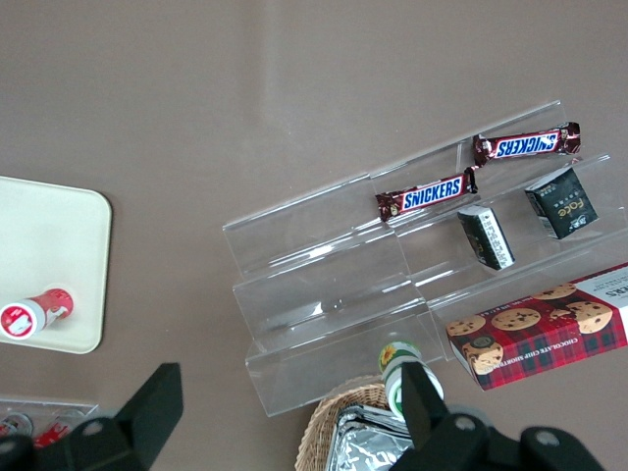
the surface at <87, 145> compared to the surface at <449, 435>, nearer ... The surface at <449, 435>.
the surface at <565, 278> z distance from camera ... 55.0 cm.
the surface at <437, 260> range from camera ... 59.0 cm.
